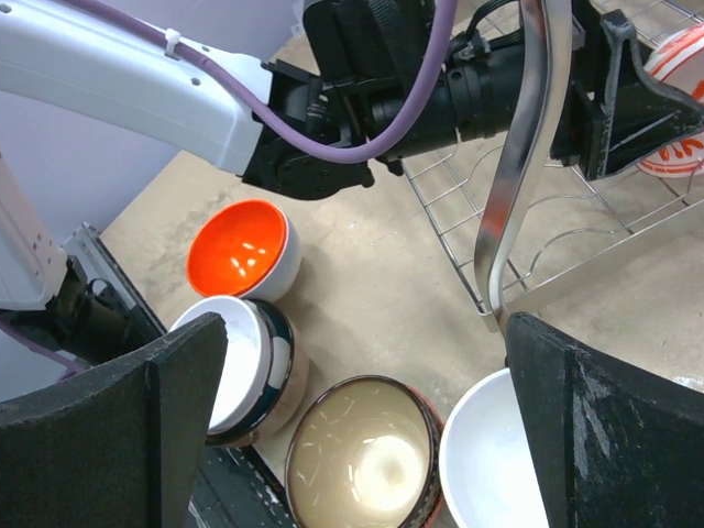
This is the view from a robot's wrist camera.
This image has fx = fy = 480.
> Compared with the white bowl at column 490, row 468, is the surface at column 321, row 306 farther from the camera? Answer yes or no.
yes
